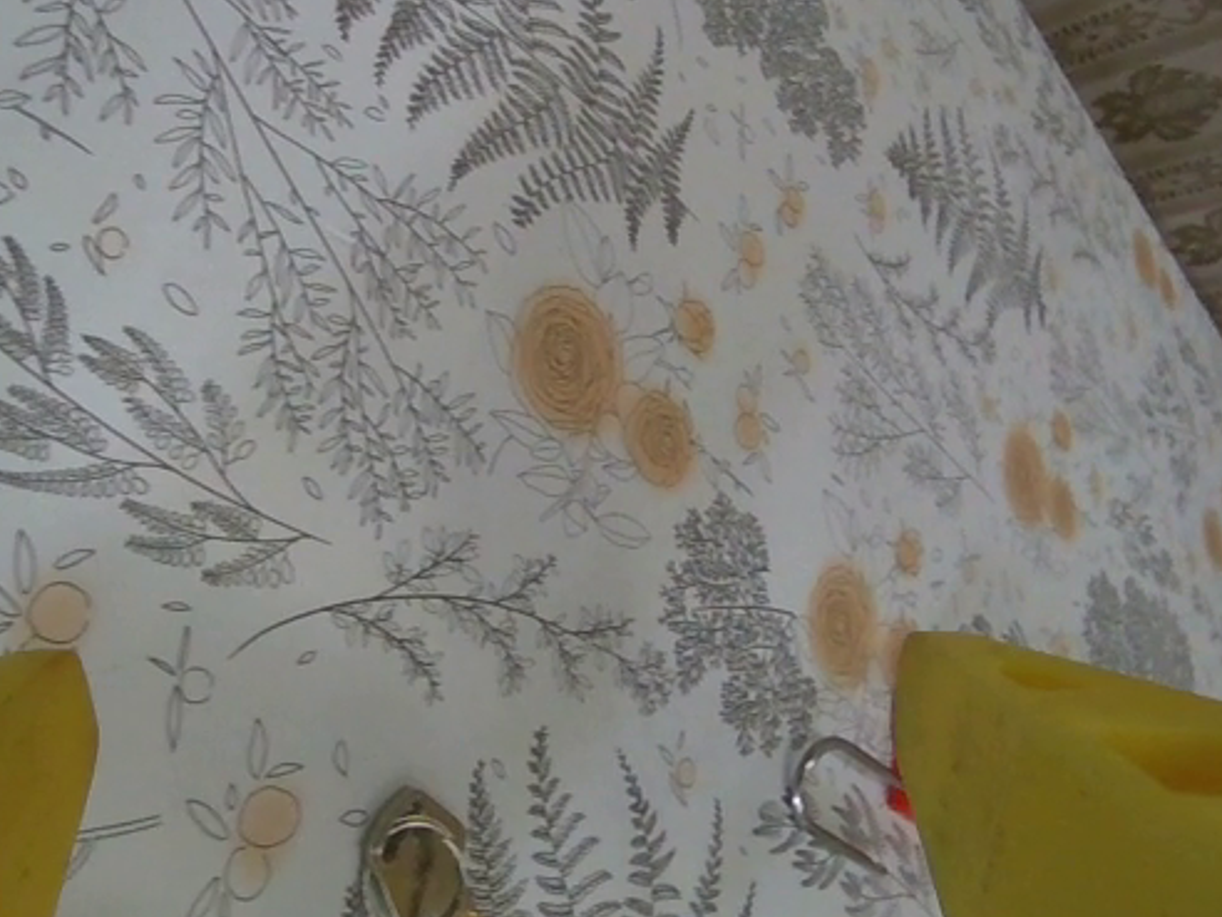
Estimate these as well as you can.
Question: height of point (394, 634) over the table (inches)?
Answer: around 0.0 inches

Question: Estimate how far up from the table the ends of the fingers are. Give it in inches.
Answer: around 4.1 inches

